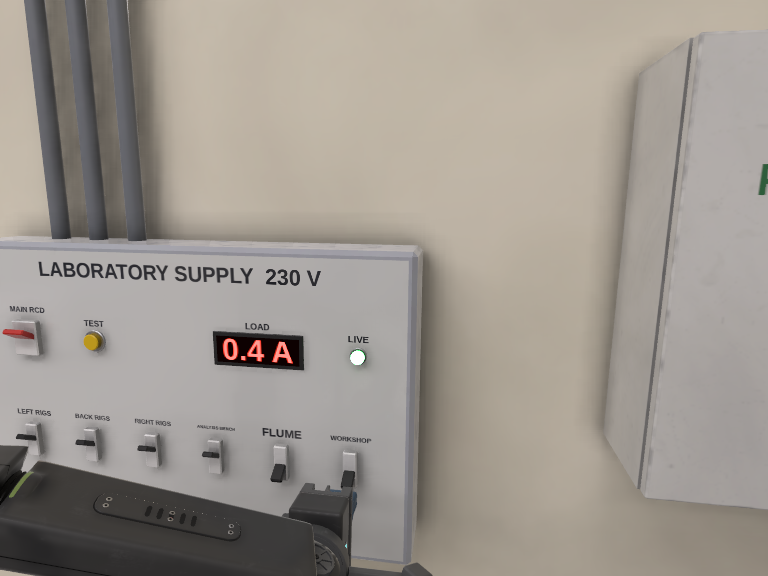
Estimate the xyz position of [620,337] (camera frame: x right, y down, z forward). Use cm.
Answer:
(29.4, 6.2, 59.9)

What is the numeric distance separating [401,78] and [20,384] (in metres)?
0.67

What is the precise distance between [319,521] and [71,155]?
62.2 cm

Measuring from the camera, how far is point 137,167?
65.4 cm

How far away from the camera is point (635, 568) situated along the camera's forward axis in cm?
68.3

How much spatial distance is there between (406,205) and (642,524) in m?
0.55

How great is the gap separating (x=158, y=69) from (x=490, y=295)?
0.55 metres

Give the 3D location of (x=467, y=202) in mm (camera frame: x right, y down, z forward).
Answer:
(109, -111, 627)

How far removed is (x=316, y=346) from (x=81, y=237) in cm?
41.1

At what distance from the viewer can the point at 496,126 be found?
0.60 meters

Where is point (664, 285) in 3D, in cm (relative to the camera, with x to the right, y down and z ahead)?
(27.9, -0.2, 47.9)

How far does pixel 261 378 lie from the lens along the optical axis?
61.9 cm

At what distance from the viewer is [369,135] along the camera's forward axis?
63.1 centimetres

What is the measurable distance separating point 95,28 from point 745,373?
89.1 cm

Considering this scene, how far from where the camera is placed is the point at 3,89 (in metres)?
0.70

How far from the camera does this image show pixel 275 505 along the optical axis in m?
0.65

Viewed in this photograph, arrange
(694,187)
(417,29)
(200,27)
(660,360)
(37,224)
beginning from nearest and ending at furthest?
(694,187) < (660,360) < (417,29) < (200,27) < (37,224)

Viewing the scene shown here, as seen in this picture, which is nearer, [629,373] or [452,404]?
[629,373]

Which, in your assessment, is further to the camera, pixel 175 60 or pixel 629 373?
pixel 175 60

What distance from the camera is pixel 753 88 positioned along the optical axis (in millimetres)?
426

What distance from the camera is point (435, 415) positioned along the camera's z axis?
0.69 meters

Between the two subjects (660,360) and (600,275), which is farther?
(600,275)

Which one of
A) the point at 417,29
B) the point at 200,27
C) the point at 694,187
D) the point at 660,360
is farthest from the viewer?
the point at 200,27
